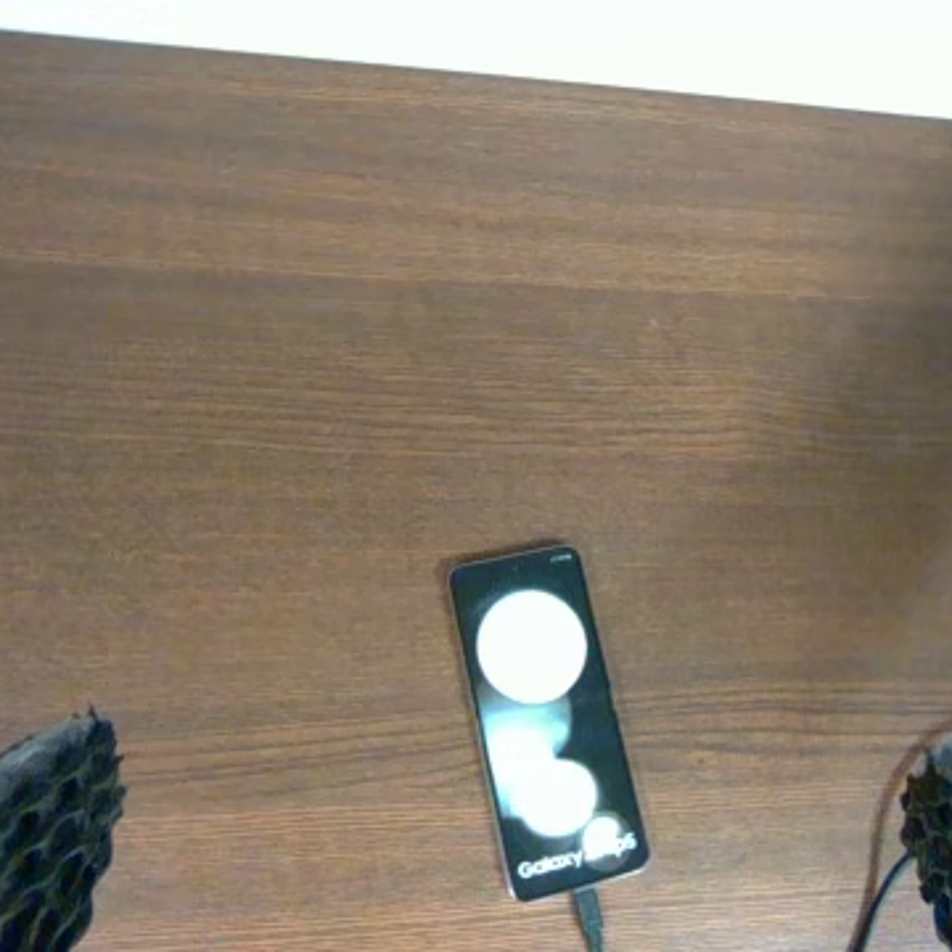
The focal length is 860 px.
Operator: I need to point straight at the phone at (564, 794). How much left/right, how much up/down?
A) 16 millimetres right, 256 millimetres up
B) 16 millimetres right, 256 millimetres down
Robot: B
